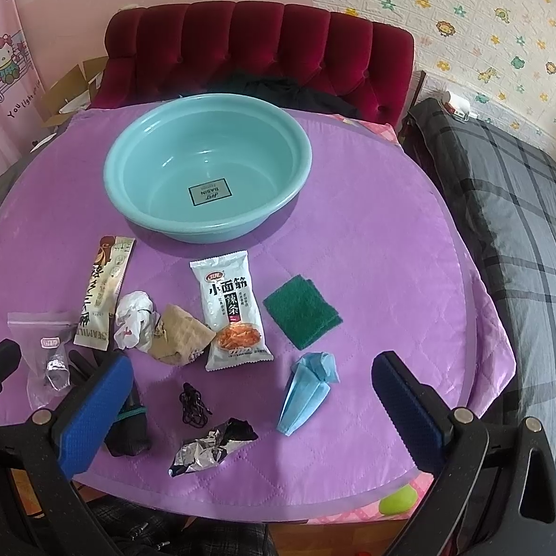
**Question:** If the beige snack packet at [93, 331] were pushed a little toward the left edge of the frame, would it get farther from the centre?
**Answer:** Yes.

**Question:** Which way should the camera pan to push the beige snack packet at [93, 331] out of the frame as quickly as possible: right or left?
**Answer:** Right.

